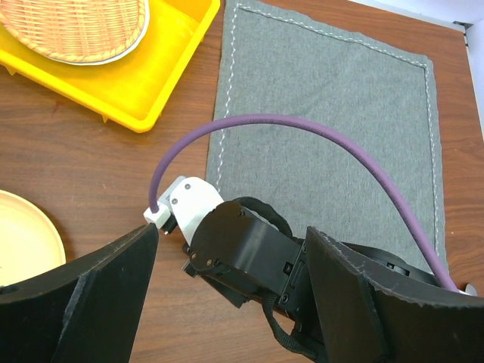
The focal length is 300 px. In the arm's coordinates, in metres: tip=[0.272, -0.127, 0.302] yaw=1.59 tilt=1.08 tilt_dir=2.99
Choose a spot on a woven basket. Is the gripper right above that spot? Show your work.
Woven basket: pixel (68, 30)
Where the gripper would land: (202, 237)
Error right in the image ≈ -0.156 m
Error up in the image ≈ 0.271 m
Image right, in the arm's axes = (cos(yaw), sin(yaw)) = (cos(1.59), sin(1.59)) = (-0.019, 1.000)
Image up, in the arm's axes = (-sin(yaw), cos(yaw)) = (-1.000, -0.019)
Move = error right × image right + error up × image up = -0.156 × (-0.019, 1.000) + 0.271 × (-1.000, -0.019) = (-0.268, -0.161) m
Goal = tip + move = (0.272, -0.127) + (-0.268, -0.161) = (0.004, -0.288) m
Distance to move = √((-0.268)² + (-0.161)²) = 0.313 m
Lined up (within 0.02 m)? 0.313 ≥ 0.02, so no
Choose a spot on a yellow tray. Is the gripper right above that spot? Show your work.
Yellow tray: pixel (128, 90)
Where the gripper would land: (202, 237)
Error right in the image ≈ -0.078 m
Error up in the image ≈ 0.218 m
Image right, in the arm's axes = (cos(yaw), sin(yaw)) = (cos(1.59), sin(1.59)) = (-0.019, 1.000)
Image up, in the arm's axes = (-sin(yaw), cos(yaw)) = (-1.000, -0.019)
Move = error right × image right + error up × image up = -0.078 × (-0.019, 1.000) + 0.218 × (-1.000, -0.019) = (-0.217, -0.082) m
Goal = tip + move = (0.272, -0.127) + (-0.217, -0.082) = (0.055, -0.209) m
Distance to move = √((-0.217)² + (-0.082)²) = 0.232 m
Lined up (within 0.02 m)? 0.232 ≥ 0.02, so no
